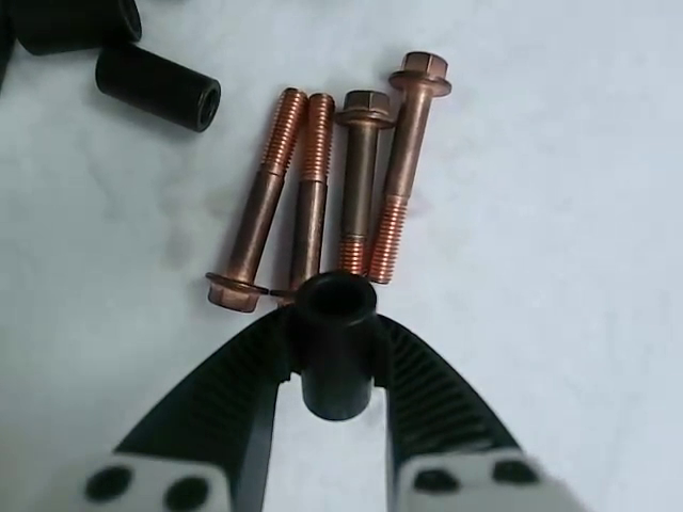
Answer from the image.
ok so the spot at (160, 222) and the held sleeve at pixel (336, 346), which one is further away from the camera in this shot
spot at (160, 222)
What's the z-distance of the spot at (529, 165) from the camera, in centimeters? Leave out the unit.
16.8
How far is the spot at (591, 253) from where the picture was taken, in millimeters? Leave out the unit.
168
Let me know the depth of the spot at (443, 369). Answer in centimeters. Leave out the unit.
11.1
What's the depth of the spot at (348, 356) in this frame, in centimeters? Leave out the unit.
12.4
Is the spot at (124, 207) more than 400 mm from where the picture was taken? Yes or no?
No
